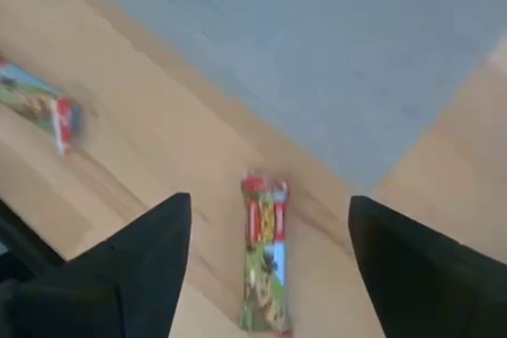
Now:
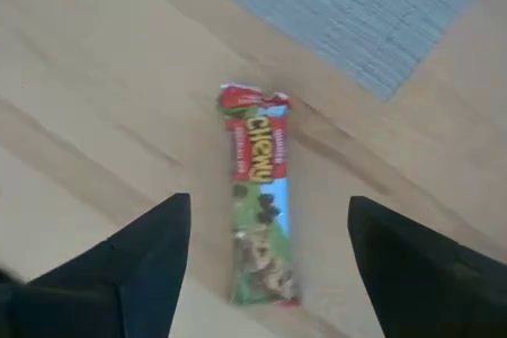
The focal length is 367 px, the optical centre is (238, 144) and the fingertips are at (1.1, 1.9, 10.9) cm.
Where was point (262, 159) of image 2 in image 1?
[268, 228]
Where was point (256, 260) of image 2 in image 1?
[259, 299]
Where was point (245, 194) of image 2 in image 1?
[254, 251]
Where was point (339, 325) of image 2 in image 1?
out of view
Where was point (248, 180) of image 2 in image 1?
[257, 242]
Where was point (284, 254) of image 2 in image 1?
[279, 298]
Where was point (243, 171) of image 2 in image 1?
[254, 234]
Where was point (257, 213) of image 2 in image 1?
[261, 265]
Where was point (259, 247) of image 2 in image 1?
[261, 290]
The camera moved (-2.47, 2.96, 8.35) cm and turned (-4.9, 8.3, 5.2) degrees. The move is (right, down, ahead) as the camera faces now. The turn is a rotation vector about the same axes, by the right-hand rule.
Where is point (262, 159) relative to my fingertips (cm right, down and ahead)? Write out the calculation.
Match in image 1: (268, 228)
Lens distortion: small
Corrected for the turn = (268, 228) rotated by (4.9, -8.3, -5.2) degrees = (221, 195)
Parallax in x = 221 − 262 = -41 px
Pixels from centre = 221 − 238 = -17 px
Depth = (focal length × move right − pixels from centre × move ahead) ÷ parallax = (367 × (-2.47) − (-17) × 8.35) ÷ (-41) = (-906.49 − (-141.95)) ÷ (-41) = -764.54 ÷ (-41) = 18.6 cm
Right of the camera = (x − centre x) × depth ÷ focal length = (262 − 238) × 18.6 ÷ 367 = 1.2 cm
Down from the camera = (y − centre y) × depth ÷ focal length = (159 − 144) × 18.6 ÷ 367 = 0.8 cm
Offset = (right, down, depth) − fingertips = (1.2, 0.8, 18.6) − (1.1, 1.9, 10.9) = (0.1, -1.1, 7.7) cm
Would the fingertips close on that exact spot? no
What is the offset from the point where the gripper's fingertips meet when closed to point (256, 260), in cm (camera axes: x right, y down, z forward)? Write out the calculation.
Match in image 1: (259, 299)
Lens distortion: small
Corrected for the turn = (259, 299) rotated by (4.9, -8.3, -5.2) degrees = (218, 263)
Parallax in x = 218 − 256 = -38 px
Pixels from centre = 218 − 238 = -20 px
Depth = (focal length × move right − pixels from centre × move ahead) ÷ parallax = (367 × (-2.47) − (-20) × 8.35) ÷ (-38) = (-906.49 − (-167)) ÷ (-38) = -739.49 ÷ (-38) = 19.5 cm
Right of the camera = (x − centre x) × depth ÷ focal length = (256 − 238) × 19.5 ÷ 367 = 1.0 cm
Down from the camera = (y − centre y) × depth ÷ focal length = (260 − 144) × 19.5 ÷ 367 = 6.2 cm
Offset = (right, down, depth) − fingertips = (1.0, 6.2, 19.5) − (1.1, 1.9, 10.9) = (-0.1, 4.3, 8.6) cm
Would the fingertips close on that exact spot? no
